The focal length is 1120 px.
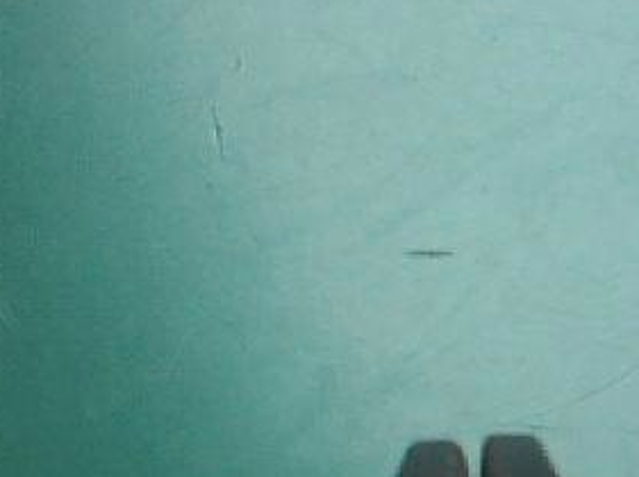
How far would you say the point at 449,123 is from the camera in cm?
25.5

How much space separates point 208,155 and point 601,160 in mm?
89

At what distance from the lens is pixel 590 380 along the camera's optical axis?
0.783ft

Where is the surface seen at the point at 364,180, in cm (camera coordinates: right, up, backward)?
(1.0, 1.3, -25.2)

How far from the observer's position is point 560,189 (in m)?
0.251

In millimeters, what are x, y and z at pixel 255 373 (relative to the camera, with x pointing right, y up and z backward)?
(-13, -28, -241)

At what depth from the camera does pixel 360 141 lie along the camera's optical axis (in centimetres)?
25.4

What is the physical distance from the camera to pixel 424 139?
25.4cm

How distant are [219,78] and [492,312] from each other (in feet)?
0.266

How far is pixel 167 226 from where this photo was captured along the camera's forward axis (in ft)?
0.820

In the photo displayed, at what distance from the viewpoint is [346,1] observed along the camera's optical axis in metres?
0.264

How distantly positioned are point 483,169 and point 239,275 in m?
0.059

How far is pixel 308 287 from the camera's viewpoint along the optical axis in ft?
0.806

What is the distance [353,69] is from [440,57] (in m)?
0.020

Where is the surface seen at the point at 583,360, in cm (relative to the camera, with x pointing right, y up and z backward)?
(5.7, -2.7, -24.0)

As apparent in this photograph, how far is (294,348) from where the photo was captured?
24.2 centimetres
